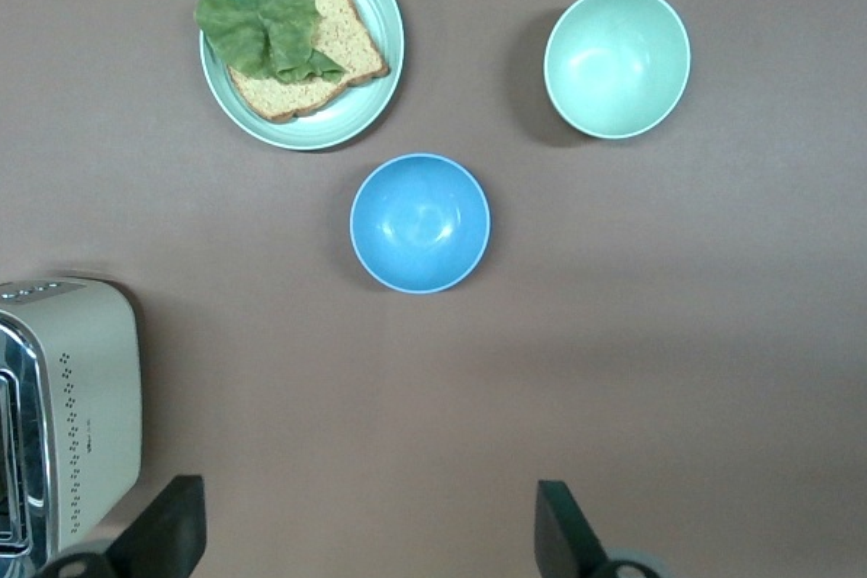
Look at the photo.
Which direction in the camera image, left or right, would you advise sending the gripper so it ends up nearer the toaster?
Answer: Left.
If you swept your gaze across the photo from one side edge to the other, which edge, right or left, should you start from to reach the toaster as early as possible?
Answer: Left.
